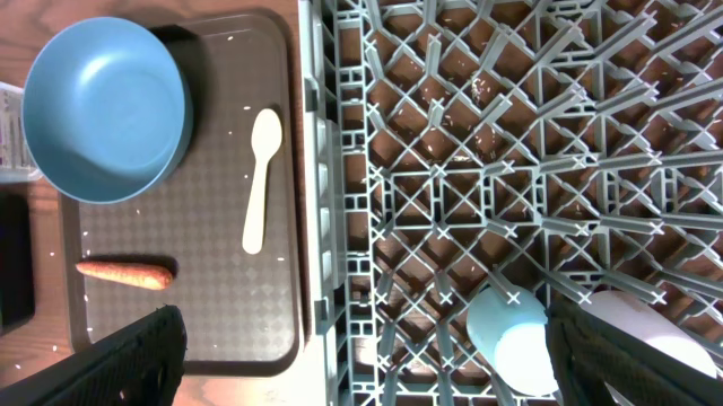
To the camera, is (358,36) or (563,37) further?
(358,36)

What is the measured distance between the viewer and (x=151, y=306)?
0.439 metres

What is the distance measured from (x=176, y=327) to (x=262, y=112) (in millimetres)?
343

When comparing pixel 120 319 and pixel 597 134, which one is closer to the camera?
pixel 597 134

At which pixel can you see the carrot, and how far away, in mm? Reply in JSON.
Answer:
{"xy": [124, 272], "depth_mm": 423}

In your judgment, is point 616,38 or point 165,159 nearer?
point 616,38

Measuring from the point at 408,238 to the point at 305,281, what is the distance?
12.4 cm

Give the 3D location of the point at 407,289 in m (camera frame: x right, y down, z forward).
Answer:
(0.052, 0.094, 0.390)

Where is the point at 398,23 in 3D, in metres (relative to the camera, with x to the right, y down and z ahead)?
(0.042, -0.187, 0.384)

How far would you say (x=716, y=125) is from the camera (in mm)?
341

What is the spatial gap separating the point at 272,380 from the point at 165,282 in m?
0.166

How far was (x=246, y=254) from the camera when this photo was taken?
1.373 feet

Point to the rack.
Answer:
[453,169]

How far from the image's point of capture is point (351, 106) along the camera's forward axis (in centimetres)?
39.1

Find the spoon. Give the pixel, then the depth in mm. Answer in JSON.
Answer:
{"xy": [260, 178], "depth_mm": 407}

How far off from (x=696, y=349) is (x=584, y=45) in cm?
27.0

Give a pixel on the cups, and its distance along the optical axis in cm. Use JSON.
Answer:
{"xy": [511, 337], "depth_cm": 27.7}

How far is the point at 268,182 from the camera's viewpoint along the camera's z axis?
0.411 m

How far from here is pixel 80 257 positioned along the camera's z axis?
1.485ft

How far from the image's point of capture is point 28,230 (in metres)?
0.463

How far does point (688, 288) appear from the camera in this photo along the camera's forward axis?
0.319 m
